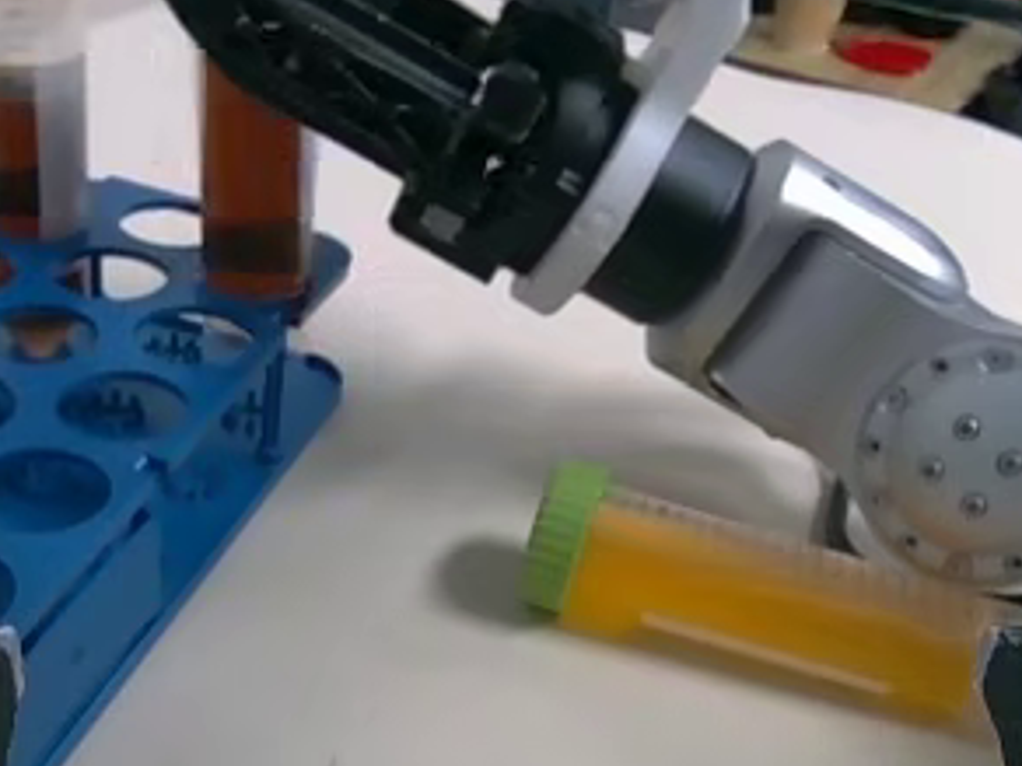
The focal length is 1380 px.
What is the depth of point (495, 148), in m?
0.29
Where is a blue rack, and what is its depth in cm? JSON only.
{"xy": [120, 410], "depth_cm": 29.9}
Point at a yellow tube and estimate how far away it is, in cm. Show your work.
Location: (635, 568)
Endpoints: (741, 660), (781, 540)
Apparent span = √((781 − 741)² + (660 − 540)²) = 126 px
Physical span ≈ 2.8 cm
Distance from the camera = focal length × physical span / apparent span = 1380 × 2.8 / 126 = 30.7 cm
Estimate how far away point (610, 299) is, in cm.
31.6
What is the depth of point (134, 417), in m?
0.30
